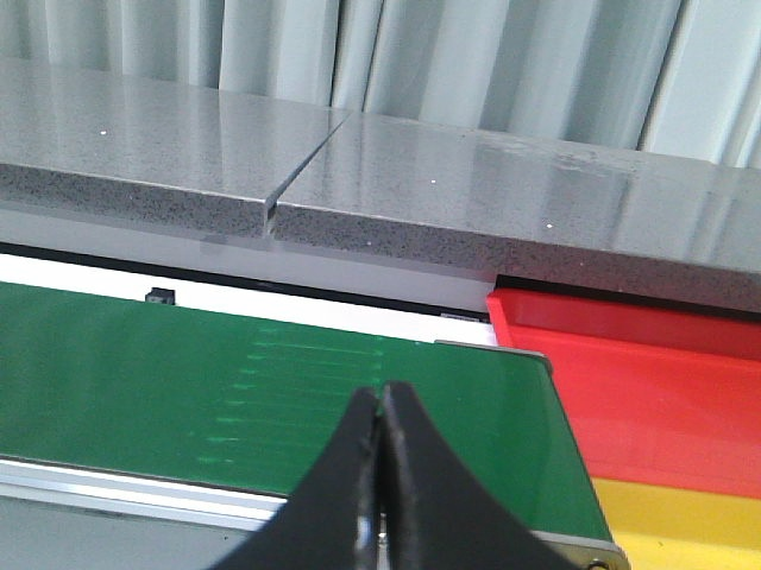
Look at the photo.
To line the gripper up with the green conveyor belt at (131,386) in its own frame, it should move 13.3 centimetres left and 9.4 centimetres down.
